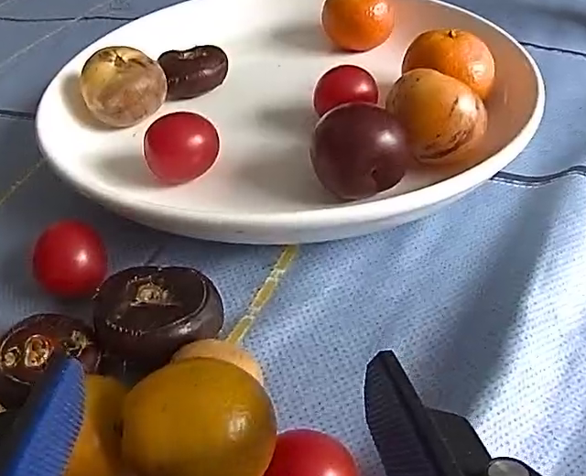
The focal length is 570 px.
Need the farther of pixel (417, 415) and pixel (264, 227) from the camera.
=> Pixel (264, 227).
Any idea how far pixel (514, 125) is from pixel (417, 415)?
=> Approx. 6.7 inches.
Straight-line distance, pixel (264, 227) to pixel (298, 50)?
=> Approx. 8.0 inches.
